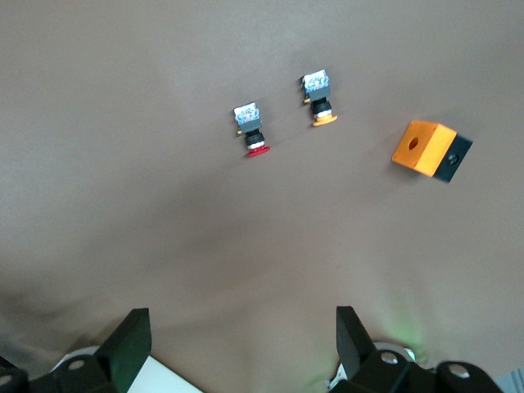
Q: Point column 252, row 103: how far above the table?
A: 2.5cm
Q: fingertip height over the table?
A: 37.1cm
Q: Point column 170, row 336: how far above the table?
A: 0.0cm
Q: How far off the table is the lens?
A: 50.9cm
